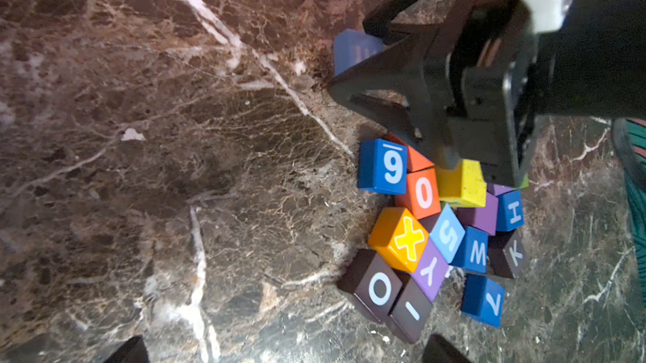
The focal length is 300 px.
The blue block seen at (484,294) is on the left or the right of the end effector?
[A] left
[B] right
[B] right
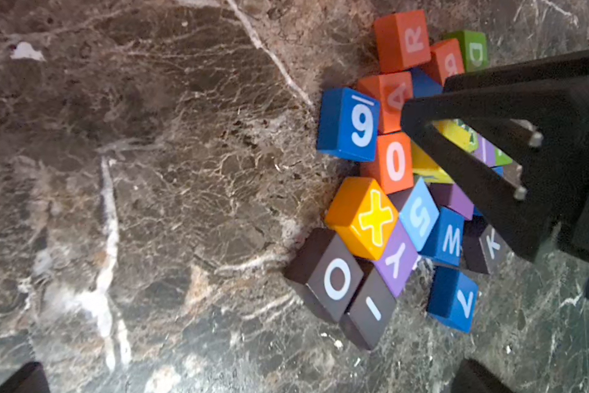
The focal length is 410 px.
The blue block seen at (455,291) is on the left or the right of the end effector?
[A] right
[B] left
[A] right
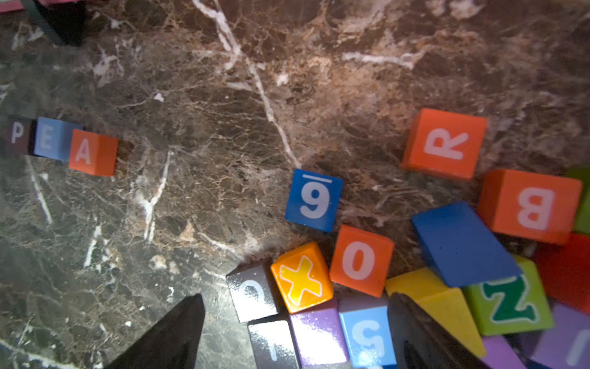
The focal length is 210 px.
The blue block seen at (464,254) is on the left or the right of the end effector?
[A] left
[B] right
[B] right
